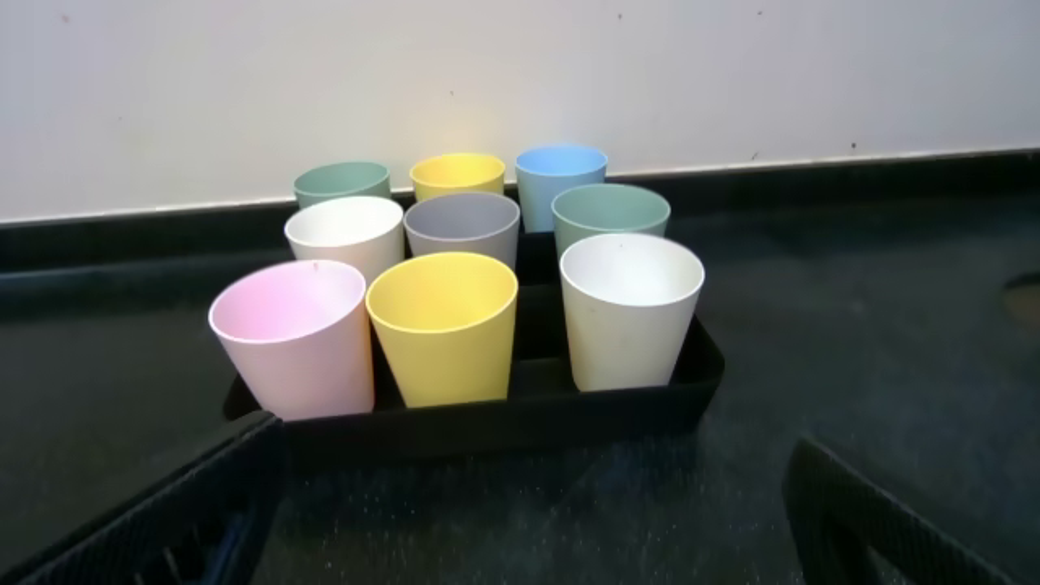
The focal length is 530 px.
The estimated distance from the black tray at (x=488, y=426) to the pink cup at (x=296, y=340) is 10.2cm.
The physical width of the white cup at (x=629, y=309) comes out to 6.4cm.
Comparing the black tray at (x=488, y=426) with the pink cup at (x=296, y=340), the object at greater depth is the black tray.
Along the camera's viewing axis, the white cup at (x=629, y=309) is 24.2cm out.
